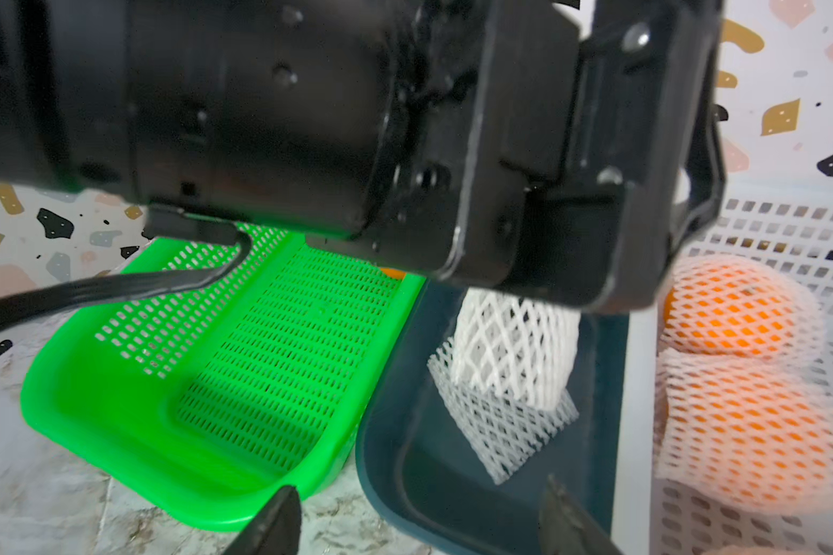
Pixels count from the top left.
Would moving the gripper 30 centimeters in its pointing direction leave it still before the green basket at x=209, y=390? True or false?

False

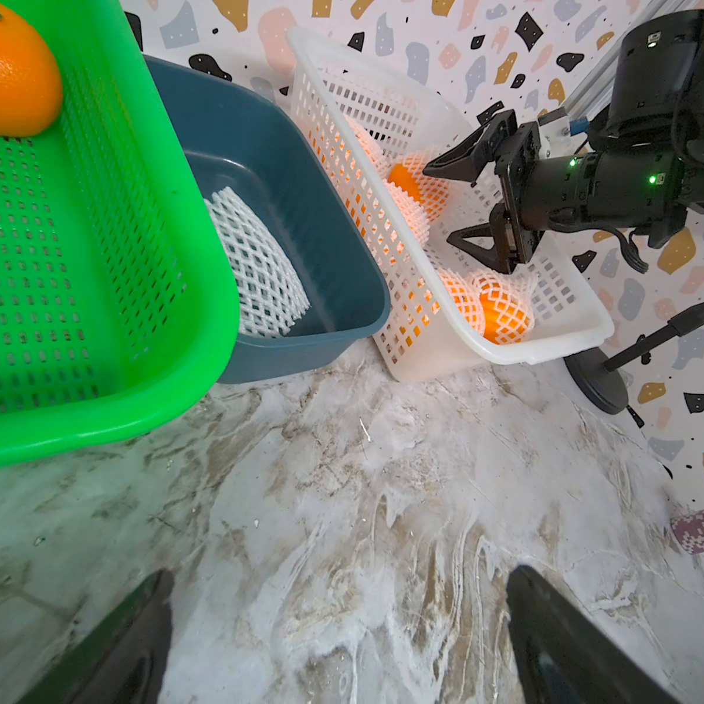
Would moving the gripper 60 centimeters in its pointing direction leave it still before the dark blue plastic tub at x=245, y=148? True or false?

False

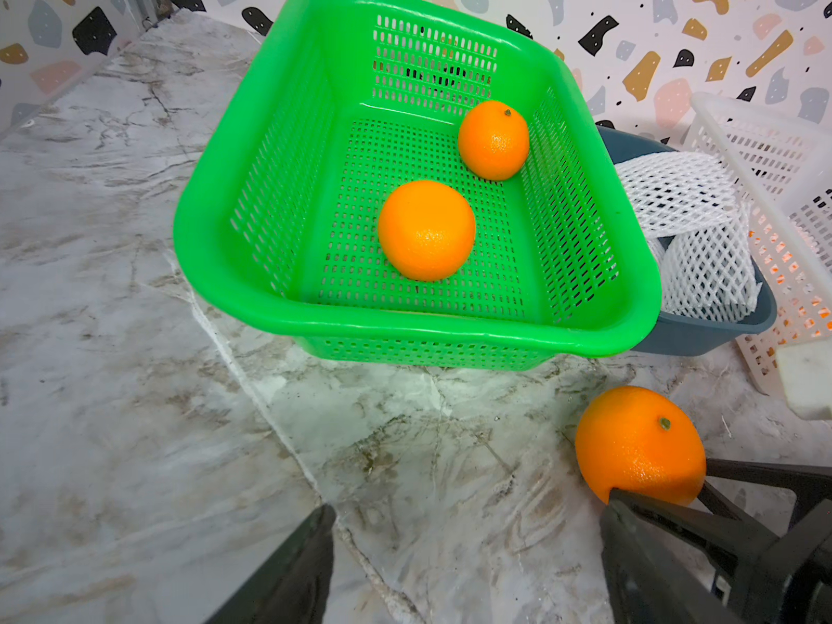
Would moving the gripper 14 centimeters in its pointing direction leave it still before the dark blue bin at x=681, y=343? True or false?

True

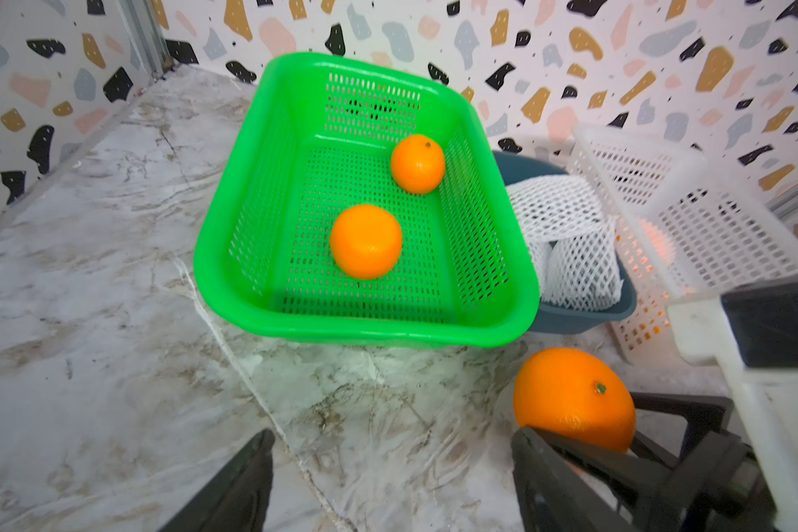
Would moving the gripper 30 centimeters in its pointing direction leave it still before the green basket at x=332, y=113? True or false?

True

